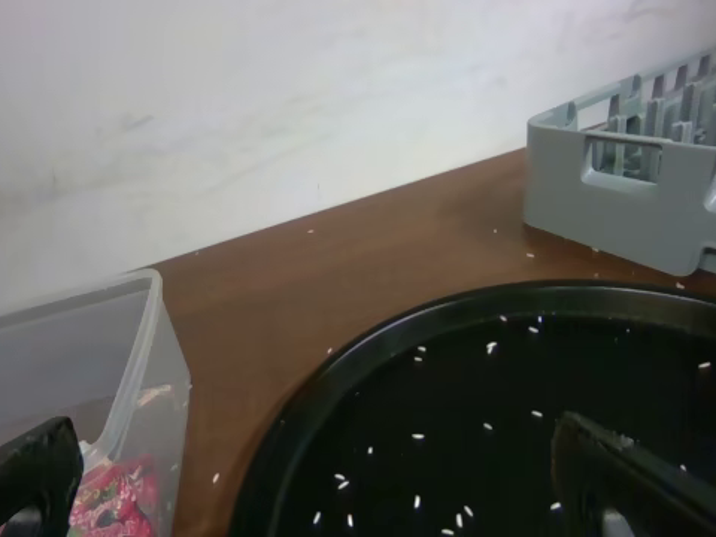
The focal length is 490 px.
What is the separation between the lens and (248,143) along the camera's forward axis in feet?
1.90

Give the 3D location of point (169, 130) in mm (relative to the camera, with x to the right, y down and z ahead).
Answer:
(-218, -160, 544)

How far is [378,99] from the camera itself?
0.60 m

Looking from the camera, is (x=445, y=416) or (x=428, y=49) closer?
(x=445, y=416)

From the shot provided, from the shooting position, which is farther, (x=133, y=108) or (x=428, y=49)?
(x=428, y=49)

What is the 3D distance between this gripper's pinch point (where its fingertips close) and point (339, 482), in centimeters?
20.6

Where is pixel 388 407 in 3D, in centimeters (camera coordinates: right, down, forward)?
(2.0, 9.2, 32.4)

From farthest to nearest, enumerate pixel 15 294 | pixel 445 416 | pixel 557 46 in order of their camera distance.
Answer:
1. pixel 557 46
2. pixel 15 294
3. pixel 445 416

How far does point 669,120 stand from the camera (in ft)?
1.88

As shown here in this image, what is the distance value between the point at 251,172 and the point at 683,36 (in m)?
0.62

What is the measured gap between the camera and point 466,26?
599 mm

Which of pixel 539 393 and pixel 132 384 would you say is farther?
pixel 539 393

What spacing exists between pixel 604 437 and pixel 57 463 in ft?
0.31

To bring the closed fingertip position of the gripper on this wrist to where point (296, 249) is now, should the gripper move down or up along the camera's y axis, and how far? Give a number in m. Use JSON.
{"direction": "up", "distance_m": 0.056}

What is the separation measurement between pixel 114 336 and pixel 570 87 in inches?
25.46

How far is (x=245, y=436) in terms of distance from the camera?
329mm

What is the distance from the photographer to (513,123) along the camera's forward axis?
0.68m

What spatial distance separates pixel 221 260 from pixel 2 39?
1.041 feet

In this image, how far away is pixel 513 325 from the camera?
372 mm

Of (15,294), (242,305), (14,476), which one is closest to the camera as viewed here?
(14,476)

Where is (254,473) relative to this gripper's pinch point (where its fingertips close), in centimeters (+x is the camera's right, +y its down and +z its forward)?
(-5.2, 8.6, 18.4)

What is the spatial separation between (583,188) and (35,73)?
0.55 metres

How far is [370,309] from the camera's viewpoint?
434mm

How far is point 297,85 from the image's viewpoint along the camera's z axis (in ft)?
1.86

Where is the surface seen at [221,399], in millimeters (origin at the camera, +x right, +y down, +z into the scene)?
(-105, 101, 366)

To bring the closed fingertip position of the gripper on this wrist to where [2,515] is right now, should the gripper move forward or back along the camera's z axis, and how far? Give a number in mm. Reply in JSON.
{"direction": "back", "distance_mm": 26}

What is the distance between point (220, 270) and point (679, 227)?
0.44m
